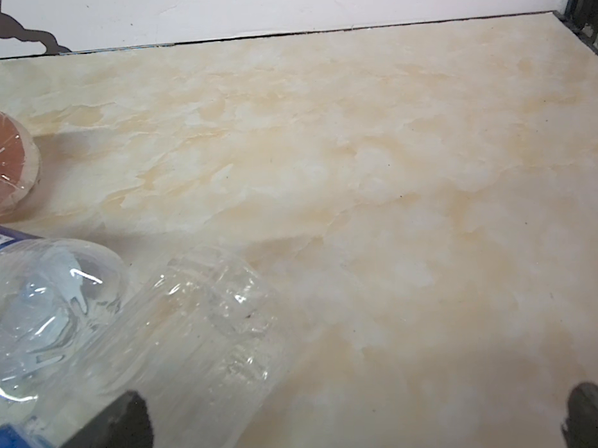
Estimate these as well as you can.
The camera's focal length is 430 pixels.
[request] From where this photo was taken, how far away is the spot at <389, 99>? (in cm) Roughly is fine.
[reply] About 32 centimetres.
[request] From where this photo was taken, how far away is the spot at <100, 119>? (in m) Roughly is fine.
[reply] 0.35 metres from the camera.
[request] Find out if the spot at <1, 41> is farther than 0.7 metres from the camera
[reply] No.
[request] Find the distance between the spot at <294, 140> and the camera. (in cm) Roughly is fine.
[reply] 30 centimetres or so.
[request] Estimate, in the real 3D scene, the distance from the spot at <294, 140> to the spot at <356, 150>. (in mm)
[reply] They're about 46 millimetres apart.
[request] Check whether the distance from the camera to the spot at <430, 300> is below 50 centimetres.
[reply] Yes.
